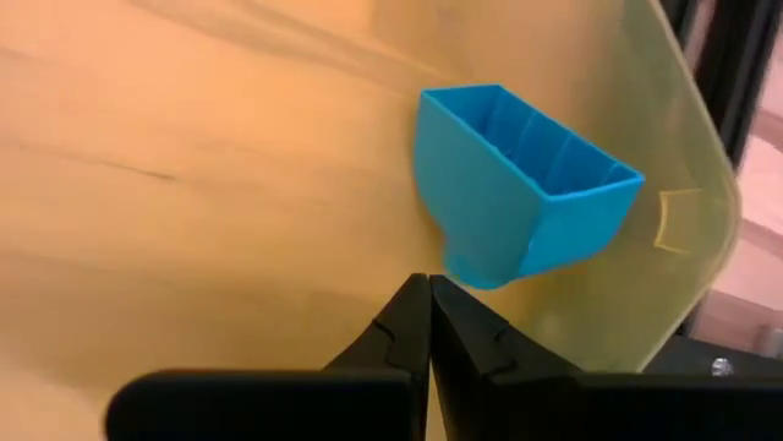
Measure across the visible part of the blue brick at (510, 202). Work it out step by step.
True size ≈ 6.7 cm
Edge pixels: (413, 142), (593, 254)
Apparent size = √((593 - 413)² + (254 - 142)²) = 212 px
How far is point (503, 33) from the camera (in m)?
0.156
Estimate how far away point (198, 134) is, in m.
0.123
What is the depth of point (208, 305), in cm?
12.9
